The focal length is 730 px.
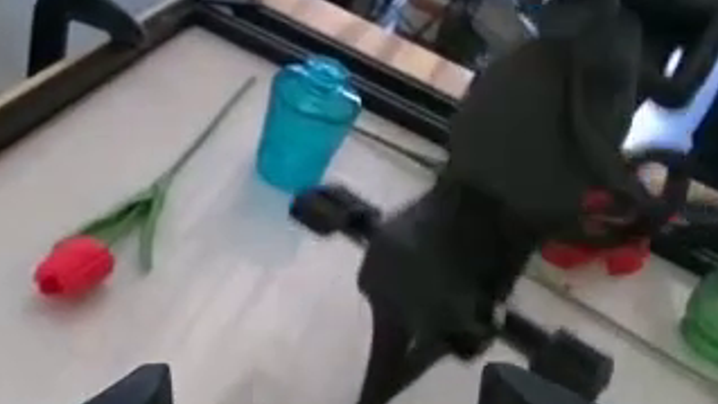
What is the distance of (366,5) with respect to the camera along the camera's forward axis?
82.29 inches

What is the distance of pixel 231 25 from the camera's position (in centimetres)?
73.5

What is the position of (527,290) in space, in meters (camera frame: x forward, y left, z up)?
(0.604, -0.132, -0.072)

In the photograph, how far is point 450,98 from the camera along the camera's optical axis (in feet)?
2.55

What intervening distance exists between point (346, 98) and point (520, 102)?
0.28 meters

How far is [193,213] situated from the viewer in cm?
52.5

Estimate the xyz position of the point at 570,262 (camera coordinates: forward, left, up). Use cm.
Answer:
(64.7, -17.6, -5.3)

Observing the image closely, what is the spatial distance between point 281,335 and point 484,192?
21.4 cm

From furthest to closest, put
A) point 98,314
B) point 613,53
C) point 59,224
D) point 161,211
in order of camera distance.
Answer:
point 161,211 → point 59,224 → point 98,314 → point 613,53

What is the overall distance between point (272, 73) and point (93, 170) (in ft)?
0.81

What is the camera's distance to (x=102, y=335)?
41.5 centimetres

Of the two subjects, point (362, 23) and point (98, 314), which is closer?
point (98, 314)

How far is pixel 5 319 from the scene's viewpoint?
397 millimetres

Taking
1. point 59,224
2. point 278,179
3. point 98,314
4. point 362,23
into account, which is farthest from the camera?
point 362,23

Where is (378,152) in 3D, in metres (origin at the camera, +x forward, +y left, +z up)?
(0.679, -0.015, 0.044)

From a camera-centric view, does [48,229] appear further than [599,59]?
Yes

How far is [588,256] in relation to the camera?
651mm

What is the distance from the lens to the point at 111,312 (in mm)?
431

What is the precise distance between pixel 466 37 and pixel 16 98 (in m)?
1.87

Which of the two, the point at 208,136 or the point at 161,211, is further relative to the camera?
the point at 208,136

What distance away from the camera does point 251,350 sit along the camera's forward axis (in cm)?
45.0

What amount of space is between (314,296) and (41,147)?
0.23m

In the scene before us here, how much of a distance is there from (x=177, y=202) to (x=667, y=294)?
430 millimetres
